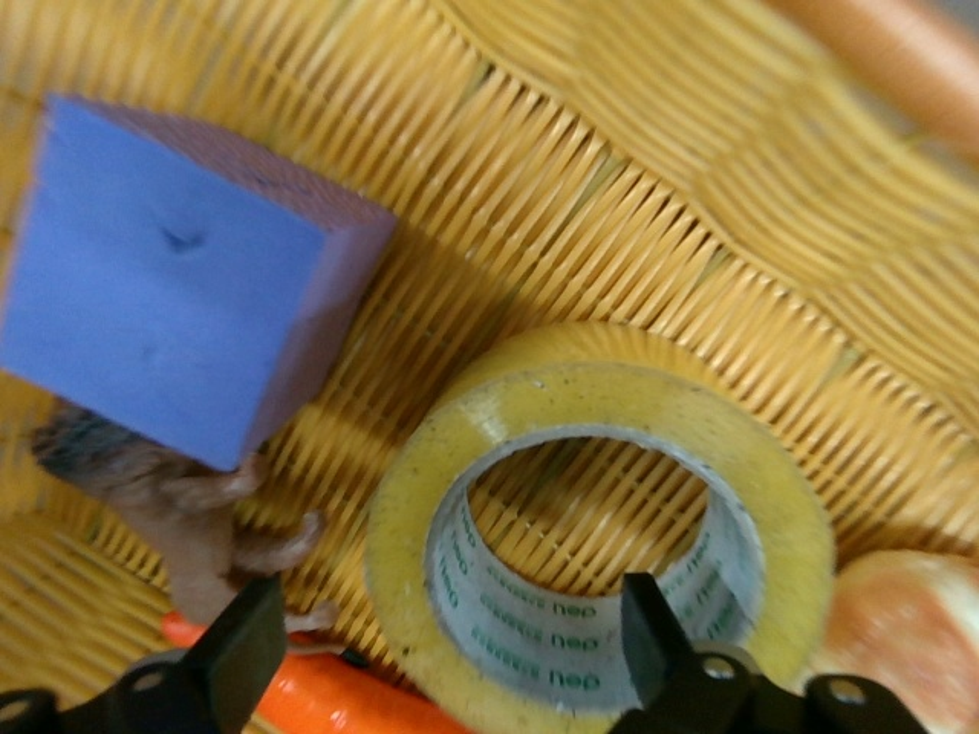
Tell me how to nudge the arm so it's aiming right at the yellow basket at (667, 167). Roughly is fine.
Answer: 5 centimeters right, then 11 centimeters up.
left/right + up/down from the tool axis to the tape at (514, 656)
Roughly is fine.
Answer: 2 centimeters right, then 2 centimeters down.
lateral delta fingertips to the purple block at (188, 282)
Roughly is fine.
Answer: 5 centimeters left.
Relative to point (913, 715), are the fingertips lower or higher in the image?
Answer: Higher.
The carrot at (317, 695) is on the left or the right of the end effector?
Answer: Left.
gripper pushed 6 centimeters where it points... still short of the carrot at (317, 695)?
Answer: No.
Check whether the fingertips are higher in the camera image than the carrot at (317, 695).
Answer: Yes.
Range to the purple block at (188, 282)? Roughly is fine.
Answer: 12 centimeters.
